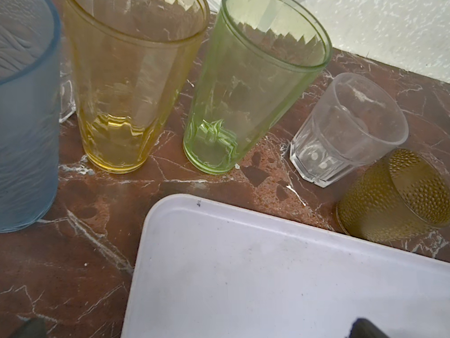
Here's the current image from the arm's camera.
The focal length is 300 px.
> If I exchange the positions of the tall pale-green tumbler located at (248, 86) and the dimpled amber tumbler located at (397, 204), which way does the tall pale-green tumbler located at (248, 86) travel in this photo, right or left? Answer in JSON.
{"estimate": "right"}
> For a person standing where the camera is and facing the same way, which hand, left or right, is farther from the dimpled amber tumbler located at (397, 204)? Answer in JSON.
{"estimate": "left"}
> If objects were handed over in order from the top of the image to the bottom, which of the dimpled amber tumbler located at (397, 204) or the tall pale-green tumbler located at (248, 86) would be handed over first? Answer in JSON.
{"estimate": "the tall pale-green tumbler"}
